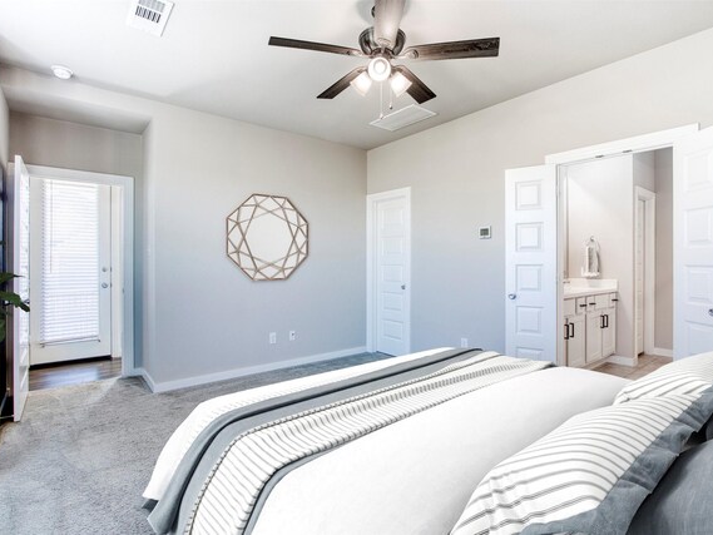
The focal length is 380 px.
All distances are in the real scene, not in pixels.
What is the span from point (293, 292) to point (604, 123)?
3.51m

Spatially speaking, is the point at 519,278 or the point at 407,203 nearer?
the point at 519,278

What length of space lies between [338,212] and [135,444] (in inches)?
130

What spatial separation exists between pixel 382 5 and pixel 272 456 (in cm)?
231

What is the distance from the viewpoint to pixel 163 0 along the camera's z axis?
7.67ft

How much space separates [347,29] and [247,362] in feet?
11.0

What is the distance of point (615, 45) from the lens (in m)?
2.66

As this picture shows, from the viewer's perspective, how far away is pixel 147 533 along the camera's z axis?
175 centimetres

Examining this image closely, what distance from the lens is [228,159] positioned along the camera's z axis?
13.6 feet

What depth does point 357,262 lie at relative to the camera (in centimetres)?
516

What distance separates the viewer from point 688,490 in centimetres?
62

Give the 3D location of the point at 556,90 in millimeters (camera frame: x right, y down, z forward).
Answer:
(1766, -1552, 3257)

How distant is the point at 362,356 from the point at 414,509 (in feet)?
13.9

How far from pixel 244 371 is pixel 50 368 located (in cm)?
247

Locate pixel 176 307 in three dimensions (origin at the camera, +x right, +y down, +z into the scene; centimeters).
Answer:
(-178, 40, 382)

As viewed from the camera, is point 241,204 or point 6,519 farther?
point 241,204

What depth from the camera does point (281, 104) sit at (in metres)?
3.76

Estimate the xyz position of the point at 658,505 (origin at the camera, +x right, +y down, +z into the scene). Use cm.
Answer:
(51, 41, 62)

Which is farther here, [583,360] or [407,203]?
[407,203]

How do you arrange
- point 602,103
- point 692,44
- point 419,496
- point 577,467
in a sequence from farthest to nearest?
point 602,103 → point 692,44 → point 419,496 → point 577,467

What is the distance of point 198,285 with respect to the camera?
396 cm

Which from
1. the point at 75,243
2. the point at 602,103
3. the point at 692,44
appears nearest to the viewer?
the point at 692,44

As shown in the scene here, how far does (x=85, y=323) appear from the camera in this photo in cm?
494
